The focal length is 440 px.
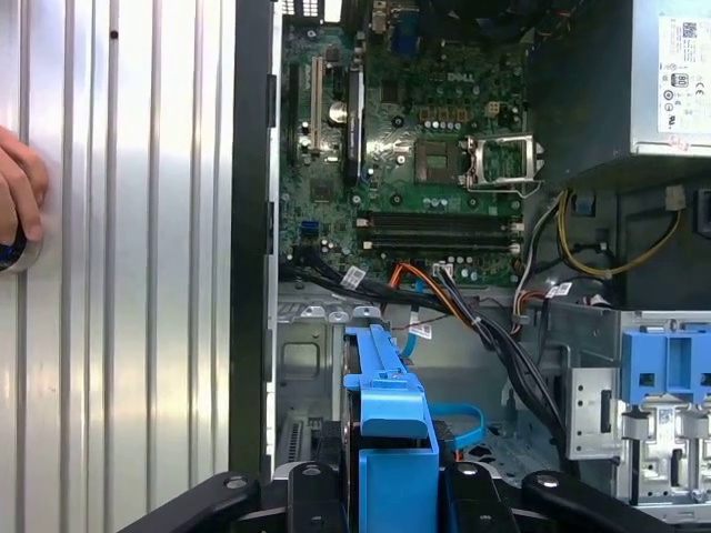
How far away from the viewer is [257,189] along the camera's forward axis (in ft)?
0.843

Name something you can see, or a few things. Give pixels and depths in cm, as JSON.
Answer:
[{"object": "blue rail", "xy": [383, 389], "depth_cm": 12.5}]

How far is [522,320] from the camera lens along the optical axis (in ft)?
1.321

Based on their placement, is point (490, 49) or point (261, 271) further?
point (490, 49)

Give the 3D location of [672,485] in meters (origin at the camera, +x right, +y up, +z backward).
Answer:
(0.216, -0.144, -0.295)

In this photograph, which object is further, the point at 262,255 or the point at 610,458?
the point at 610,458

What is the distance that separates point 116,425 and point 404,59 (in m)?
0.448

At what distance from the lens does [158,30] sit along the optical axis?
1.387ft

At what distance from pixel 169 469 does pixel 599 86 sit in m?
0.499

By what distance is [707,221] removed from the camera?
0.304 meters

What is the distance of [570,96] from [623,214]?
15.1 centimetres

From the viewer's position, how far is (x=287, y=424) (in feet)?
1.351

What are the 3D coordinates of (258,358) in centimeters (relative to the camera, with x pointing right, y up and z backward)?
(-5.6, -5.0, -25.7)

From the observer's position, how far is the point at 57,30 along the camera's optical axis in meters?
0.416

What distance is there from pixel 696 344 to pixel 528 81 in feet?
0.938

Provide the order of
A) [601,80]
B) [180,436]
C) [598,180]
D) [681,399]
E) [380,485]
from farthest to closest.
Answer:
[180,436] > [598,180] > [601,80] > [681,399] > [380,485]

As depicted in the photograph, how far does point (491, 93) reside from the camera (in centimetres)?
42.9

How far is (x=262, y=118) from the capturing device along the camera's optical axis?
25.7cm
